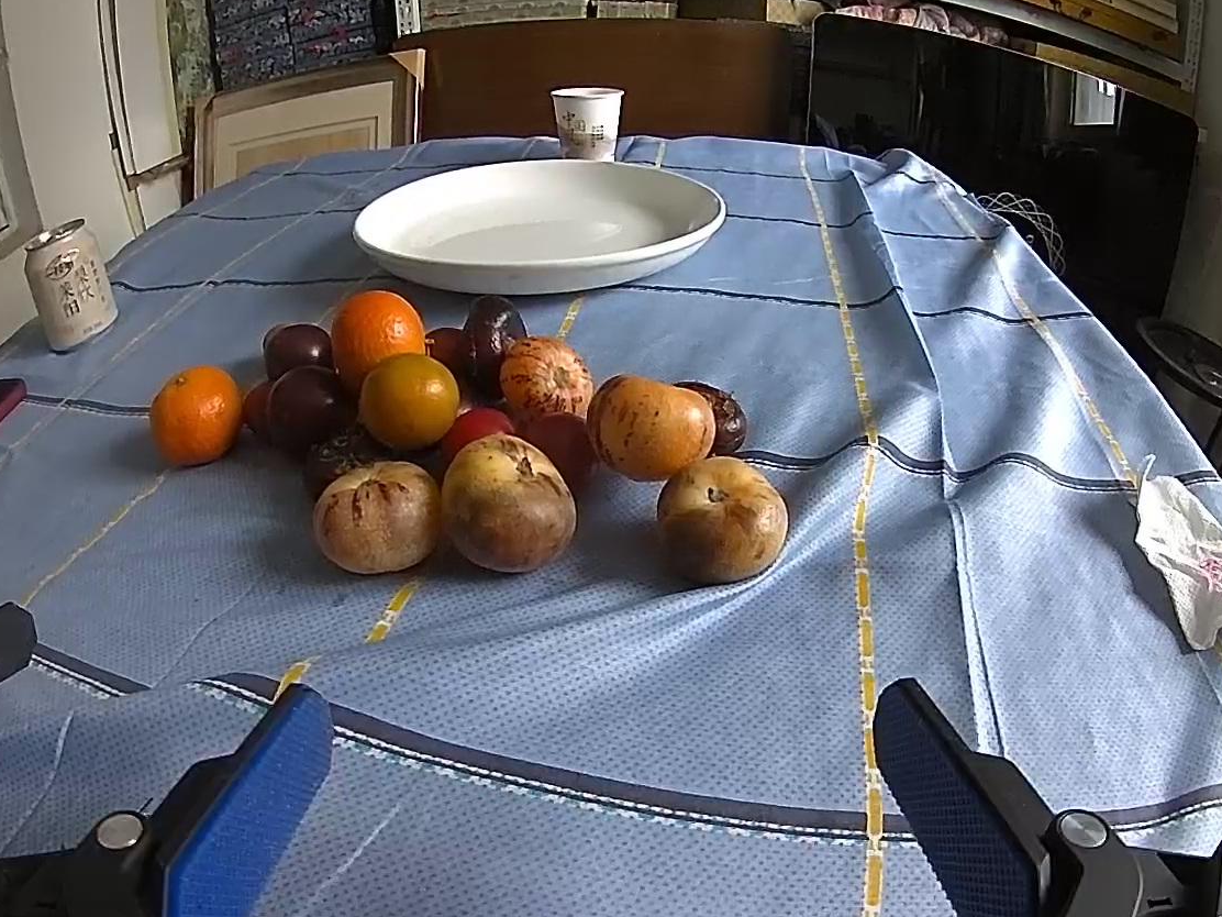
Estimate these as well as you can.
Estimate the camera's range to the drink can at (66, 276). Around 35.9 centimeters.
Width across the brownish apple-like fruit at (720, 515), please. Around 4.2 centimeters.
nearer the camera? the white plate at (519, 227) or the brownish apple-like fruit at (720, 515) The brownish apple-like fruit.
